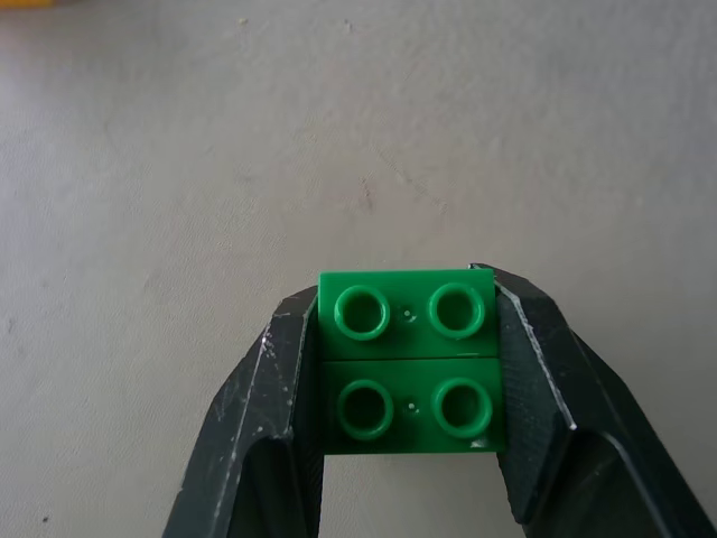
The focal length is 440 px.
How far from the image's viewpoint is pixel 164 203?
0.402 ft

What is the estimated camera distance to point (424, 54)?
0.132 meters

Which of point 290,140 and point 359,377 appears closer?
point 359,377

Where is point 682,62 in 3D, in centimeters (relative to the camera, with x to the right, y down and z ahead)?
(9.7, -6.3, 13.1)

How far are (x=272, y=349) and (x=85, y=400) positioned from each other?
7.3cm

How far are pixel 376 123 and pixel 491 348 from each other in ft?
0.252

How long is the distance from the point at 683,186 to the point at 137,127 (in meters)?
0.156

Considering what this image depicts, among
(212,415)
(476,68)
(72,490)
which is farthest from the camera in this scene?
(476,68)

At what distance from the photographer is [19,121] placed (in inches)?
5.04

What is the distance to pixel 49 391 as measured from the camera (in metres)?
0.113

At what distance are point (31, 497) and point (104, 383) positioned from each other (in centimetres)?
3.1

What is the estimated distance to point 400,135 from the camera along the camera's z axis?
126mm

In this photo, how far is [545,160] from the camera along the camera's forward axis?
124 millimetres

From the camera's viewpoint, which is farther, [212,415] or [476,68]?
[476,68]

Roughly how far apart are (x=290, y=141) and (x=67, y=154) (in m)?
0.064

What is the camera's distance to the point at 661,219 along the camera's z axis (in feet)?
0.392

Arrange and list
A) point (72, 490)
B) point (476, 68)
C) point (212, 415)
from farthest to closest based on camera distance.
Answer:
point (476, 68) → point (72, 490) → point (212, 415)

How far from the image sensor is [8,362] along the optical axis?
0.115 metres

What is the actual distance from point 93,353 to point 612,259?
13.9cm

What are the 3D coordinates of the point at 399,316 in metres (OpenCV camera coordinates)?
(0.007, 0.008, 0.079)

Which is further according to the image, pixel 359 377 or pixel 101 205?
pixel 101 205

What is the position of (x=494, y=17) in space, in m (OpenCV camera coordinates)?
(0.042, -0.078, 0.134)

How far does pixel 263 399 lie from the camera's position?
0.206ft
